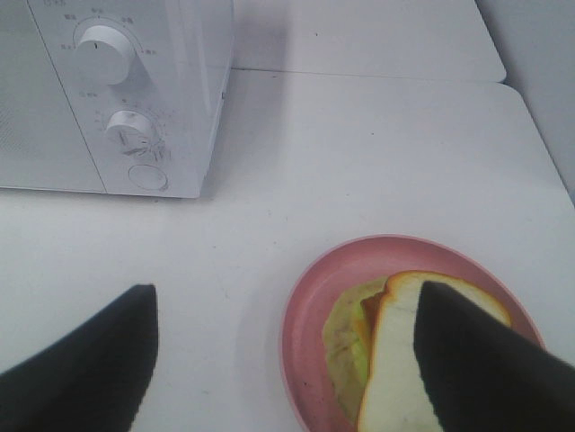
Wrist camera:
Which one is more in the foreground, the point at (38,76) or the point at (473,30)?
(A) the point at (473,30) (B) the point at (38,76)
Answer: B
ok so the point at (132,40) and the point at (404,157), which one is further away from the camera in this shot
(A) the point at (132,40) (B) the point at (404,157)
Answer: B
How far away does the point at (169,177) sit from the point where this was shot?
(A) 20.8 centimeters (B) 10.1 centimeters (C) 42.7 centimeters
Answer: C
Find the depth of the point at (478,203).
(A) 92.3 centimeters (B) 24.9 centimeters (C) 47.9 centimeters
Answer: C
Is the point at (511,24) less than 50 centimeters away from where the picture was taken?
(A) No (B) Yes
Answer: A
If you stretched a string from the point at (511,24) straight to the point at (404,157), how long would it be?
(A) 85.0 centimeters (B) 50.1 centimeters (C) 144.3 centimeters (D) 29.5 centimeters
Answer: D
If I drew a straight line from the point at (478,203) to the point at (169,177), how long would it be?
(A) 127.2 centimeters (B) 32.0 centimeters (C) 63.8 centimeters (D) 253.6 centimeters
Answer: B
